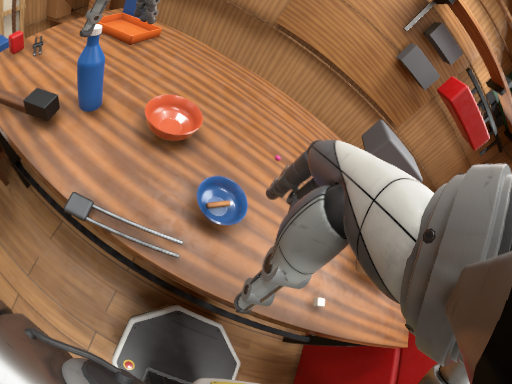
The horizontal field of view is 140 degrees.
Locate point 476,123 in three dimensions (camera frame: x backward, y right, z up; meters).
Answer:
(-0.743, 1.407, 0.437)

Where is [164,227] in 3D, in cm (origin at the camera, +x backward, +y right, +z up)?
(-37.6, -17.8, -6.9)

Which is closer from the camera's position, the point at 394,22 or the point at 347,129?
the point at 394,22

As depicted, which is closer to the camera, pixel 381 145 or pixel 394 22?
pixel 381 145

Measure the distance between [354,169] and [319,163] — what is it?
0.096 feet

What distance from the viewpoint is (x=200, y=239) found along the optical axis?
40.4 centimetres

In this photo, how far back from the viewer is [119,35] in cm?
55.0

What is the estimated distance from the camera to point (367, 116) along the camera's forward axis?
5.104 ft

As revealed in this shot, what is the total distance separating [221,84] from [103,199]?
0.603 m

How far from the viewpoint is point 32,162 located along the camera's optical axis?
259 mm

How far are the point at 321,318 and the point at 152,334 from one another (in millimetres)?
661

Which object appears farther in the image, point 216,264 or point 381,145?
point 381,145

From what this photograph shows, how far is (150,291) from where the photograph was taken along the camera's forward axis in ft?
3.019

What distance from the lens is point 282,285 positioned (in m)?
0.109

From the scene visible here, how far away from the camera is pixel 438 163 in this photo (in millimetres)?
1555

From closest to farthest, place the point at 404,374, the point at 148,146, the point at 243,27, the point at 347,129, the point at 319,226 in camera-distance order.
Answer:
the point at 319,226
the point at 148,146
the point at 404,374
the point at 243,27
the point at 347,129

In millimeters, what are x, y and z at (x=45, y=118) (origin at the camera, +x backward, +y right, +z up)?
(-282, -482, 168)

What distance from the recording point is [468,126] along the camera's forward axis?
0.788 meters

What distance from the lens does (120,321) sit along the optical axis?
2.470ft

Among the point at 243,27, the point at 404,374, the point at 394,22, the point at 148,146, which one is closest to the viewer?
the point at 148,146

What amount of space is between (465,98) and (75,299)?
240.4 cm

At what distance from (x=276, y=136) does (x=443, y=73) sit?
1.610m

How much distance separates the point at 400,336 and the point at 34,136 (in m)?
1.339
